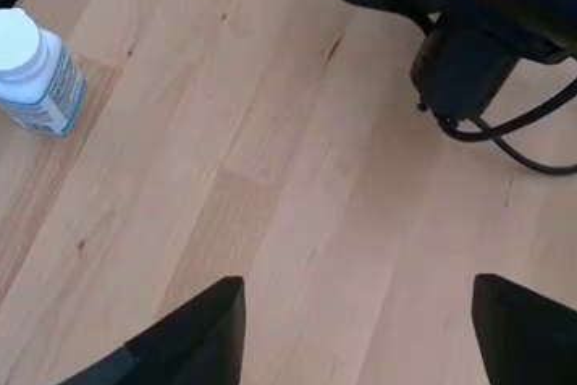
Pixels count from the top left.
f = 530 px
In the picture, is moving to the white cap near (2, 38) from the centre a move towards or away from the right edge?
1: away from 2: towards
1
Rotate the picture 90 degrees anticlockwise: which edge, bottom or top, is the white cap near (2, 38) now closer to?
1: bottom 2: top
1
